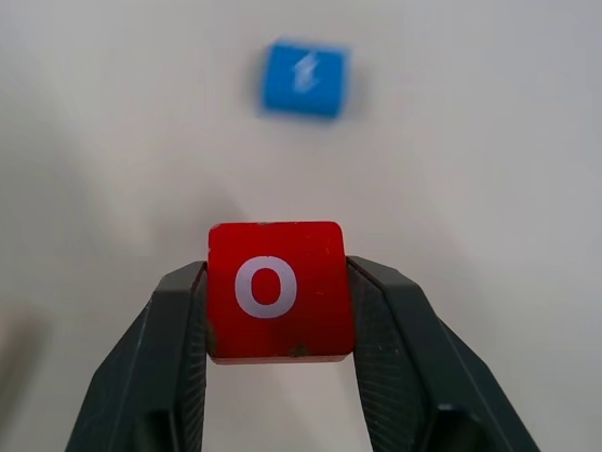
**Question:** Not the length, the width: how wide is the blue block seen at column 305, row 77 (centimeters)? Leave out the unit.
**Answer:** 3.1

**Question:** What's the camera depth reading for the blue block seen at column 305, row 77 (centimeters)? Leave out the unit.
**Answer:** 16.6

